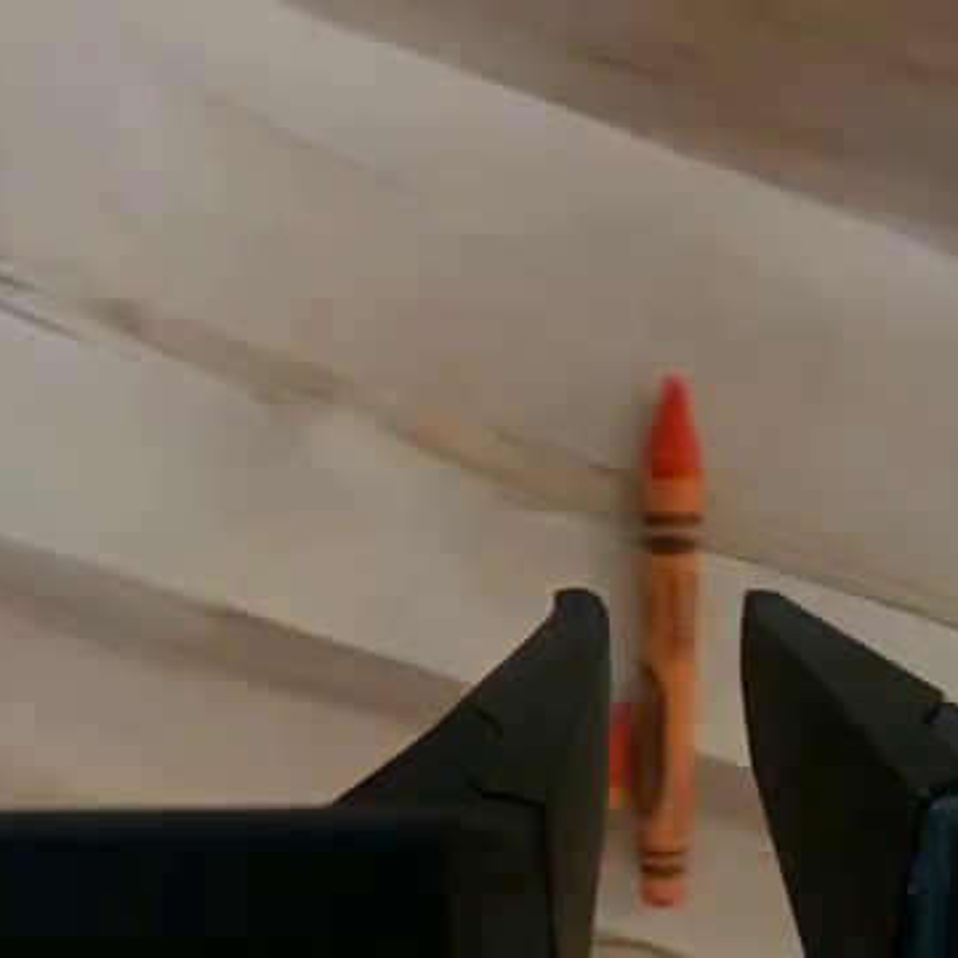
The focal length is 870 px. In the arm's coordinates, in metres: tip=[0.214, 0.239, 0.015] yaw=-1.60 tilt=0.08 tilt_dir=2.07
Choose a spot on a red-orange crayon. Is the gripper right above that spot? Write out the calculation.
Red-orange crayon: at (661, 639)
Spot straight below the gripper: (687, 553)
Gap right in the image ≈ -0.004 m
Gap up in the image ≈ -0.015 m
Image right, in the arm's axes = (cos(yaw), sin(yaw)) = (cos(-1.60), sin(-1.60)) = (-0.029, -1.000)
Image up, in the arm's axes = (-sin(yaw), cos(yaw)) = (1.000, -0.029)
Move = gap right · image right + gap up · image up = -0.004 · (-0.029, -1.000) + (-0.015) · (1.000, -0.029) = (-0.015, 0.004) m
Target = tip + move = (0.214, 0.239) + (-0.015, 0.004) = (0.199, 0.243) m
Length of the move = √((-0.015)² + 0.004²) = 0.016 m
Lined up (within 0.02 m)? 0.016 < 0.02, so yes
